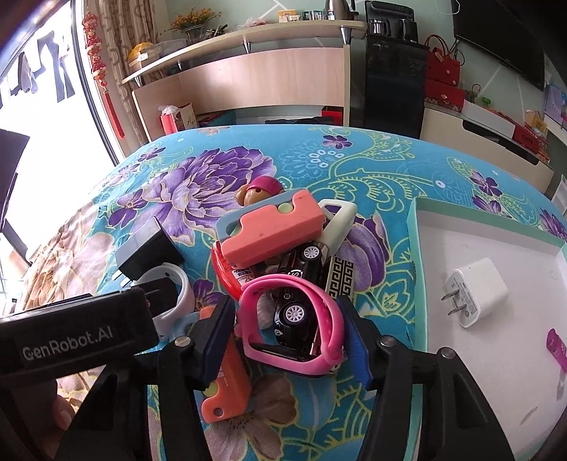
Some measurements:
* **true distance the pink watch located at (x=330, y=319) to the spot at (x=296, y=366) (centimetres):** 2.8
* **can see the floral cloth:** Yes
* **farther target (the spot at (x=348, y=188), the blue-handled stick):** Not in the image
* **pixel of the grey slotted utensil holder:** Not in view
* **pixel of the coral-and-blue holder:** (x=273, y=231)
